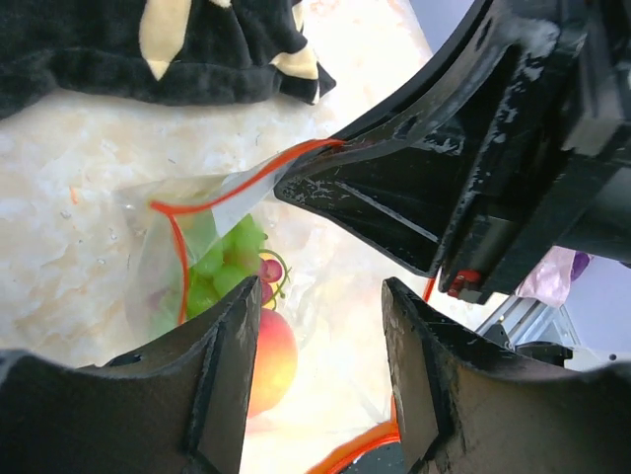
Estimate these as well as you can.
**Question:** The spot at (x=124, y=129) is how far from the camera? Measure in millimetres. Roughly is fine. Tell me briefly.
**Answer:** About 357 millimeters.

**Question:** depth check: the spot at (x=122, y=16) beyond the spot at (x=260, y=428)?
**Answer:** No

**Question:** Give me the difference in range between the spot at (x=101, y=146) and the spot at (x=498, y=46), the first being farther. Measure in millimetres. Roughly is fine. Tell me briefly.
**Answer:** By about 258 millimeters.

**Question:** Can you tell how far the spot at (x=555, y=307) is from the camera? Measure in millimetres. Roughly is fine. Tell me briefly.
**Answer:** 654 millimeters.

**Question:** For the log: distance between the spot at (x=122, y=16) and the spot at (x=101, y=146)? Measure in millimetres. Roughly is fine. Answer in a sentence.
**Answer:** The distance is about 119 millimeters.

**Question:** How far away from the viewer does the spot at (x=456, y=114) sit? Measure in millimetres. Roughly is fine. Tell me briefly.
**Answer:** Roughly 108 millimeters from the viewpoint.

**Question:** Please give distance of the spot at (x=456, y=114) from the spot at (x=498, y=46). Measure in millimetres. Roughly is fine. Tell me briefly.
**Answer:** Around 24 millimeters, point to point.

